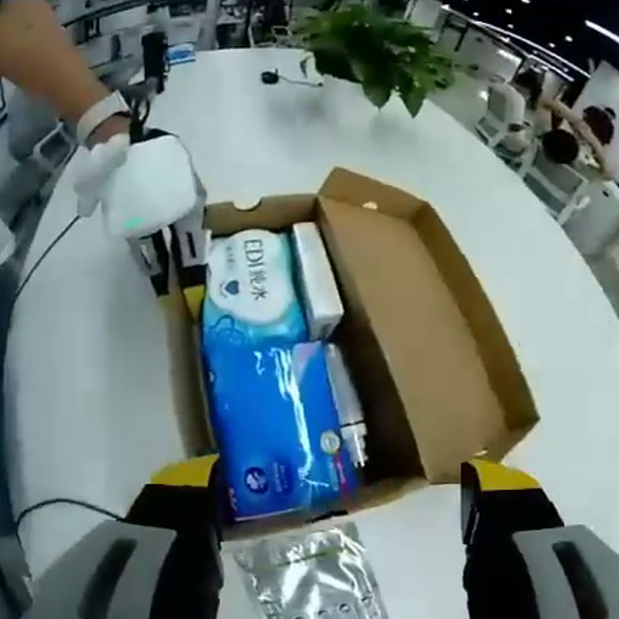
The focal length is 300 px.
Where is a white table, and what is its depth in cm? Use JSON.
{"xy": [542, 323], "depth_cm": 42.0}
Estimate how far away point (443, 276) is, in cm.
34.9
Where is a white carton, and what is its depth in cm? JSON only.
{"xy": [315, 280], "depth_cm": 27.8}
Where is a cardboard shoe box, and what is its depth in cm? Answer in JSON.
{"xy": [455, 316], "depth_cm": 32.2}
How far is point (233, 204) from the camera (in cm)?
27.7
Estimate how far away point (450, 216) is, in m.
0.50
